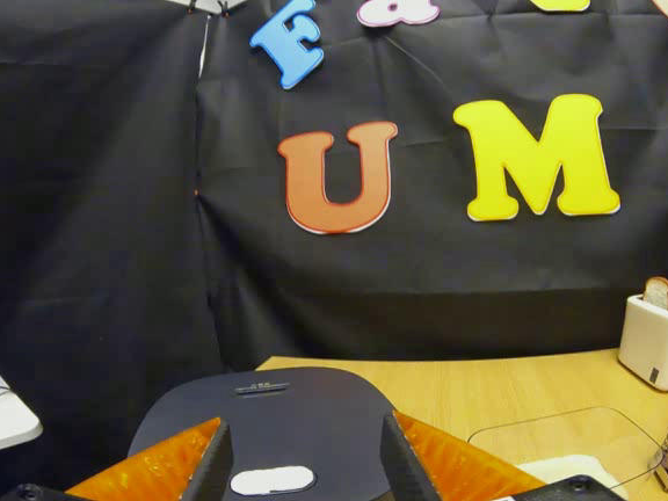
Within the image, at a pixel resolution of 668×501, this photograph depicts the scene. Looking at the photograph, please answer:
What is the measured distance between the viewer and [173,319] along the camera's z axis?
0.943 metres

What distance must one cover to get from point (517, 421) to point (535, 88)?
703 mm

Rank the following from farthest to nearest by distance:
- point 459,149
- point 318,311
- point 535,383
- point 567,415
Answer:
1. point 318,311
2. point 459,149
3. point 535,383
4. point 567,415

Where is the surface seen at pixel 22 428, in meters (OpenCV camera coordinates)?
(-0.484, 0.314, 0.354)

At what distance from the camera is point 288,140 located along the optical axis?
0.929 metres

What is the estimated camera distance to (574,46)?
21.52 inches

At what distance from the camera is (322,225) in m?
0.870

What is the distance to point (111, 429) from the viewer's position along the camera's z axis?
30.97 inches

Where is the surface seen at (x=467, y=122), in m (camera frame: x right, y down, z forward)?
(0.285, -0.307, 0.700)

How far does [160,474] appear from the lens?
8.2 centimetres

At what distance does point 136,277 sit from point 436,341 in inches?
30.57

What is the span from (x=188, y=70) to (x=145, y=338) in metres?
0.930

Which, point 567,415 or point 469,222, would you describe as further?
point 469,222

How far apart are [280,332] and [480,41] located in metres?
0.964

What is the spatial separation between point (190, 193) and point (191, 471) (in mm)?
1026

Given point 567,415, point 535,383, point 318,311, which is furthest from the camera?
point 318,311

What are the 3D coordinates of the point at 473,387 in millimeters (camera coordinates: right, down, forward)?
(263, 284, 604)

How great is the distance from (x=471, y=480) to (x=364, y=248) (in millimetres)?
752

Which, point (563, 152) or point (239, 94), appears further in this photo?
point (239, 94)

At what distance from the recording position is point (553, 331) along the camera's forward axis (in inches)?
26.47

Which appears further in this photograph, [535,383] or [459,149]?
[459,149]

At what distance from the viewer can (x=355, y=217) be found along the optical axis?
84.0cm

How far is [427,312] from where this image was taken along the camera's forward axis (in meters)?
0.772
